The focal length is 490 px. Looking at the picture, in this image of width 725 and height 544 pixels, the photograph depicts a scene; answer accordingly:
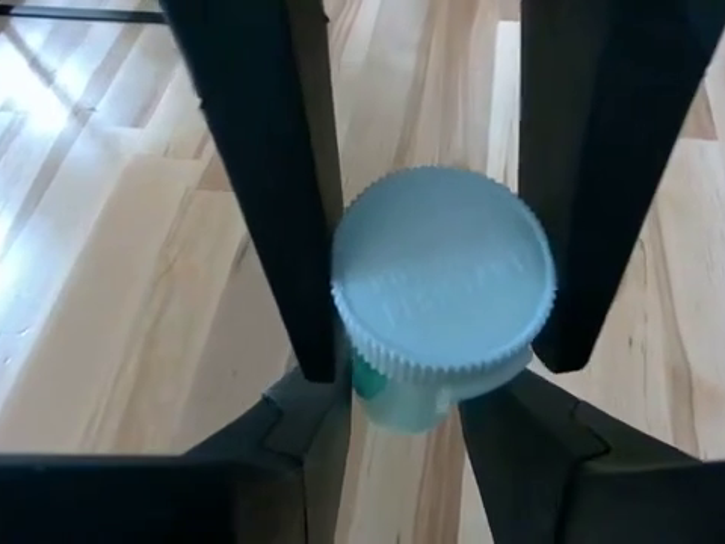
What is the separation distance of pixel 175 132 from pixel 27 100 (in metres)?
0.123

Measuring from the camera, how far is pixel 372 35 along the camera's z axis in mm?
352

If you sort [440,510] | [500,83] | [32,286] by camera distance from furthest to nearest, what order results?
[500,83] > [32,286] > [440,510]

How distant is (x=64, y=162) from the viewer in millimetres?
314

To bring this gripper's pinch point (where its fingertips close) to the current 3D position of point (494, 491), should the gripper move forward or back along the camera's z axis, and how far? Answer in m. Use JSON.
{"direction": "back", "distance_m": 0.026}

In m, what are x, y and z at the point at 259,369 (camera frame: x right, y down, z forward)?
(-0.050, 0.047, 0.236)

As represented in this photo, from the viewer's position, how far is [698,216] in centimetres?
25.9

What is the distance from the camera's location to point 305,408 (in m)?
0.071

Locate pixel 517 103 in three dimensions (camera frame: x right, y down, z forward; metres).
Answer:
(0.098, -0.107, 0.309)

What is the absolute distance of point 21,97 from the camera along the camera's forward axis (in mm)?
348

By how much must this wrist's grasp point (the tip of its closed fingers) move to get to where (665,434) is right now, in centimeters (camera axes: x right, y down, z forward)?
(12.0, 5.0, 9.8)

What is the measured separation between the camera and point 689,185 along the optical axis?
0.882ft

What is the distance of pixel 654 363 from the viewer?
22.3cm

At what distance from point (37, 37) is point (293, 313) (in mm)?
440

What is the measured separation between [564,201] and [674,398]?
20.1cm

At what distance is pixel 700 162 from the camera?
27.6 cm

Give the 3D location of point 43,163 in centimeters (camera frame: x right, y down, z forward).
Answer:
(-20.6, -7.0, 31.5)

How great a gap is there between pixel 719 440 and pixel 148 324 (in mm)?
271

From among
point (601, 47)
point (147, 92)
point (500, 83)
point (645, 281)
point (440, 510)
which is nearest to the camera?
point (601, 47)

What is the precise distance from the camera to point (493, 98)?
313 mm

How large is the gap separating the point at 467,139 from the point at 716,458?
0.205 metres

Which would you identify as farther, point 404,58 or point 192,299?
point 404,58

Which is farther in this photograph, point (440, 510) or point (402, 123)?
point (402, 123)

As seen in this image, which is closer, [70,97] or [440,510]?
[440,510]

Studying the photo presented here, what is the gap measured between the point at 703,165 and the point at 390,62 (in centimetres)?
20.3

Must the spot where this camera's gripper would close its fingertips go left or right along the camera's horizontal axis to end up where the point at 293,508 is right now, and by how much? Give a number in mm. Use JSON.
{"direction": "left", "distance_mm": 18}

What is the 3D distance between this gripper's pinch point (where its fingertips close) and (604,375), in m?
0.153
